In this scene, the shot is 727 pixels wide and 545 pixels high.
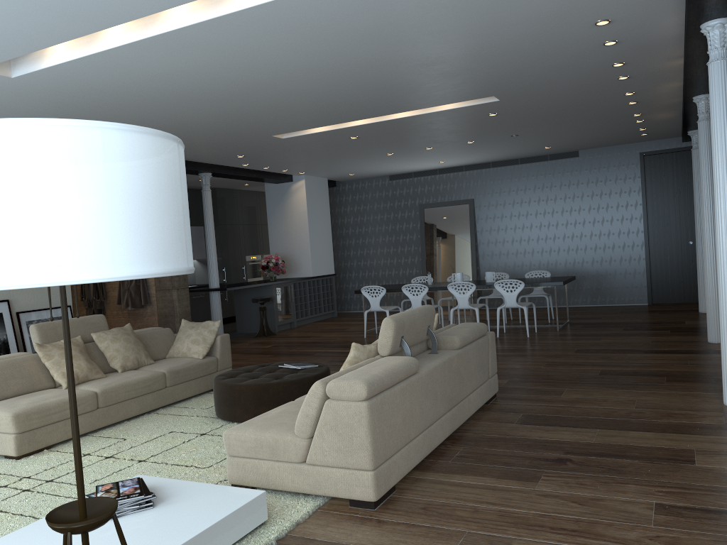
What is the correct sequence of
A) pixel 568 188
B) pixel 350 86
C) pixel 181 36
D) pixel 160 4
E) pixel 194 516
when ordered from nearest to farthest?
1. pixel 194 516
2. pixel 160 4
3. pixel 181 36
4. pixel 350 86
5. pixel 568 188

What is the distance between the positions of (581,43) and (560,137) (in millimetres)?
5155

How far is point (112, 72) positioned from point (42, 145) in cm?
424

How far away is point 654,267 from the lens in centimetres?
1166

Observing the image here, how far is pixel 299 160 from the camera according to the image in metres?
10.7

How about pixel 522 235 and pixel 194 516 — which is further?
pixel 522 235

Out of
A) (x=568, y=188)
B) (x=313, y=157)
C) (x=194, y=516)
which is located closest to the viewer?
(x=194, y=516)

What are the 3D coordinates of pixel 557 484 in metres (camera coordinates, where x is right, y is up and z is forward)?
(1.09, -1.19, 3.53)

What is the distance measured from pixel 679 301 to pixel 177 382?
931cm

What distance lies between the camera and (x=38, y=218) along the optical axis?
54.1 inches

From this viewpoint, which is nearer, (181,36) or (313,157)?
(181,36)

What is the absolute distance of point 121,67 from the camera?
505 cm

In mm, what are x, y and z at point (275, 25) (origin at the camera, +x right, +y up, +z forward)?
(-615, 1723, 4384)

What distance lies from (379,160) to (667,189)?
5.28 m

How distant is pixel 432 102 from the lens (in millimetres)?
7110

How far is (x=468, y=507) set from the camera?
331 centimetres

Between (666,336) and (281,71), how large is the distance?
5914 mm

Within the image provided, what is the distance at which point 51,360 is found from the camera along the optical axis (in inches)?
216

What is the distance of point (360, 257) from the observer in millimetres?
14277

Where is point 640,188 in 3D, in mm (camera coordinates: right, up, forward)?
(5096, 1550, 11602)

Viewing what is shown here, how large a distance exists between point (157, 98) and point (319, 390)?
391 centimetres

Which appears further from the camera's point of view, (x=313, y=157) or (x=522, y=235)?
(x=522, y=235)

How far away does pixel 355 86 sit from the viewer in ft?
20.3
